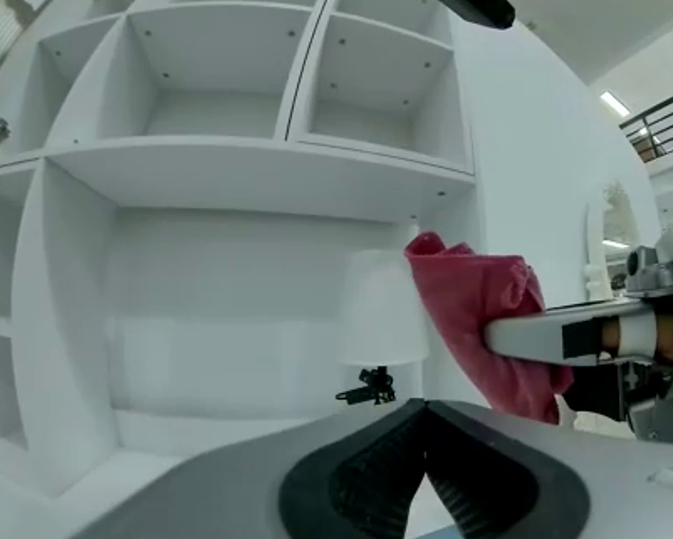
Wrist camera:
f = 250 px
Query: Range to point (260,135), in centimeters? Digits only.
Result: 55.8
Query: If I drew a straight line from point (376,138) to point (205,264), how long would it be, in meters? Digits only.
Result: 0.475
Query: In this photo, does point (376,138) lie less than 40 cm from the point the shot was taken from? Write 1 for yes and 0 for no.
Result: 0
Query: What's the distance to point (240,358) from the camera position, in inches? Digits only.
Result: 19.9
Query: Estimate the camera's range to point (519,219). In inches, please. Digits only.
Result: 23.9
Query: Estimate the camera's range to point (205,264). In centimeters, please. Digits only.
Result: 52.3
